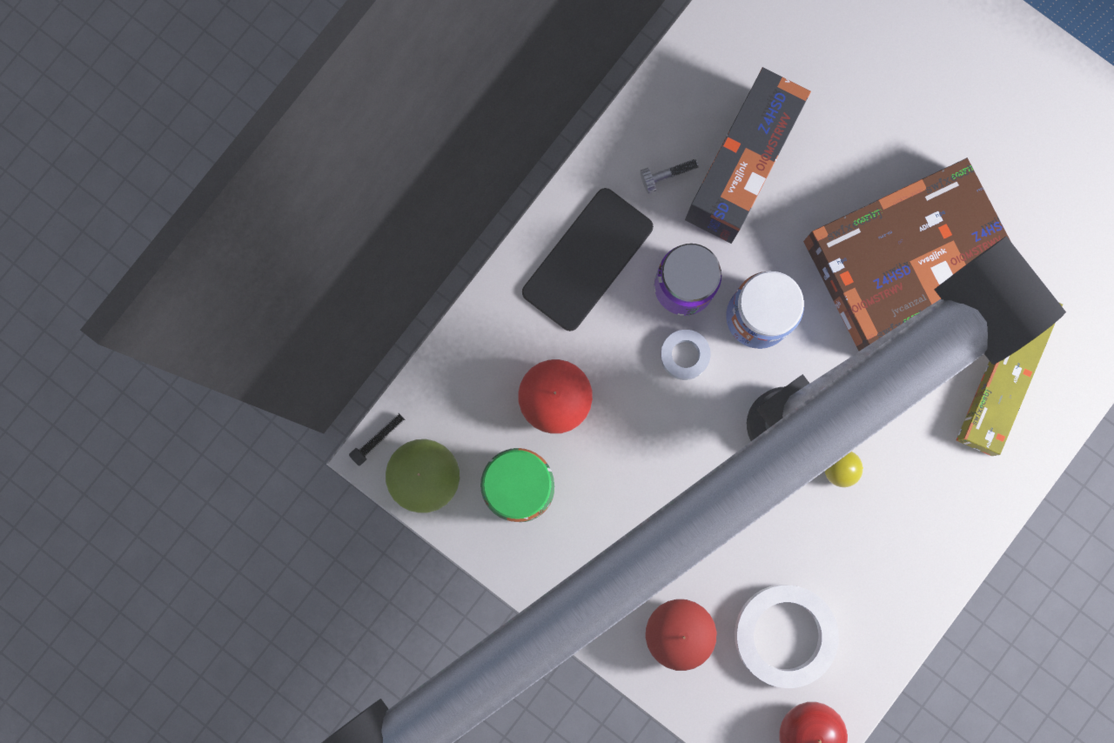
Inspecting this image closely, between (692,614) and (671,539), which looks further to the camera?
(692,614)

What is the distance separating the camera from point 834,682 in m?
1.67

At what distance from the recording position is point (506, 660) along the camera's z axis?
1.08 meters

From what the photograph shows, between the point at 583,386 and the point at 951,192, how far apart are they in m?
0.47

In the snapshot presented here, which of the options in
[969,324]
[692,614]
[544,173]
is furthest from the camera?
[544,173]

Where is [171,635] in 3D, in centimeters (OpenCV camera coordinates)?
(-62.7, 42.9, 242.0)

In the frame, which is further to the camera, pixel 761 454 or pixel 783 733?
pixel 783 733

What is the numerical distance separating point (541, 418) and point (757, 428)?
0.797 ft

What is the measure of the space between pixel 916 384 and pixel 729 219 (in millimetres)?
617

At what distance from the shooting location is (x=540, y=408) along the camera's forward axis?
1629mm

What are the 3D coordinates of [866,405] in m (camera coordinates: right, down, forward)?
(0.218, 0.024, 1.048)

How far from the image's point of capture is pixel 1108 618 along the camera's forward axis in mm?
2420

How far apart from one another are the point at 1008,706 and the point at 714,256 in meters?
1.17

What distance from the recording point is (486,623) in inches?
95.32

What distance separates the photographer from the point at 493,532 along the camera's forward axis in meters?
1.69

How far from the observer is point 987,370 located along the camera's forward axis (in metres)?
1.70

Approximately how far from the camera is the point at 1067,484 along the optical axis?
8.015ft
